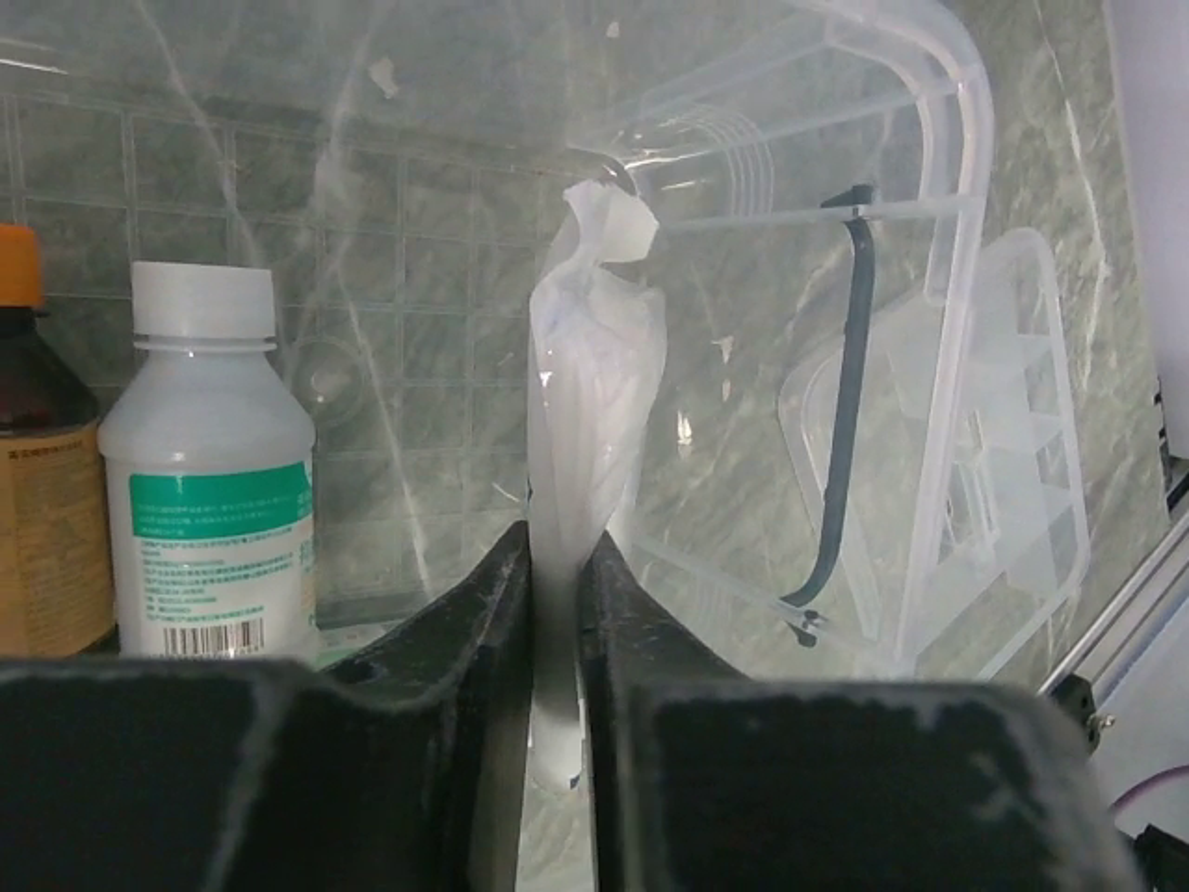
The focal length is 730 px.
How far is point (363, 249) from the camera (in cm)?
20.6
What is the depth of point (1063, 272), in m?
0.375
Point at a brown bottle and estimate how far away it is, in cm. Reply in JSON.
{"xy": [56, 558], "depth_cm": 14.7}
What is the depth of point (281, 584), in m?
0.167
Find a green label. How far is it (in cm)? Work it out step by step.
Position in the image: (195, 506)
Edge pixels: (219, 476), (223, 537)
Apparent size = √((223 − 219)² + (537 − 476)²) = 61 px
Physical size ≈ 1.4 cm
Distance from the camera = focal length × physical size ÷ apparent size = 730 × 1.4 ÷ 61 = 16.8 cm
